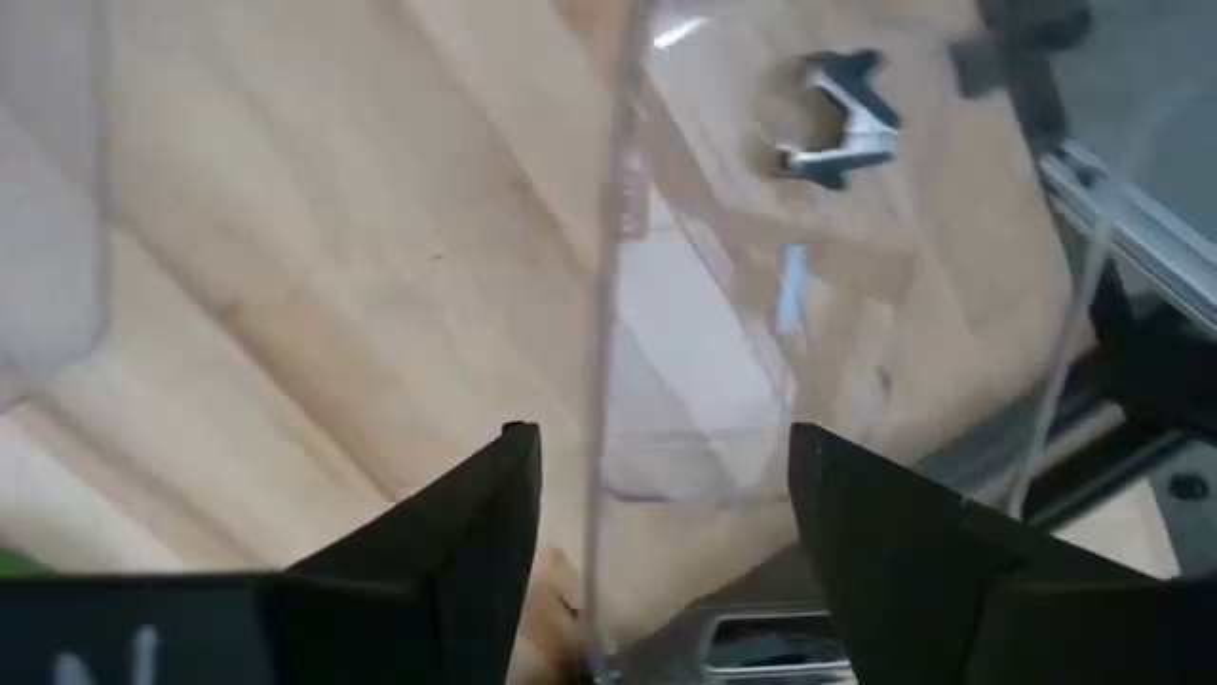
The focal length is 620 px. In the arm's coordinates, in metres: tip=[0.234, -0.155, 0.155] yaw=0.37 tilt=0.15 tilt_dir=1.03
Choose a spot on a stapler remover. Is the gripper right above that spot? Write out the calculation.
Stapler remover: at (866, 124)
Going straight down, the gripper lands at: (593, 293)
Gap right in the picture ≈ 0.112 m
Gap up in the picture ≈ 0.070 m
Picture right, in the arm's axes = (cos(yaw), sin(yaw)) = (cos(0.37), sin(0.37)) = (0.932, 0.362)
Picture up, in the arm's axes = (-sin(yaw), cos(yaw)) = (-0.362, 0.932)
Move = gap right × picture right + gap up × picture up = 0.112 × (0.932, 0.362) + 0.070 × (-0.362, 0.932) = (0.079, 0.106) m
Goal = tip + move = (0.234, -0.155) + (0.079, 0.106) = (0.313, -0.049) m
Distance to move = √(0.079² + 0.106²) = 0.132 m
Lined up (within 0.02 m)? 0.132 ≥ 0.02, so no
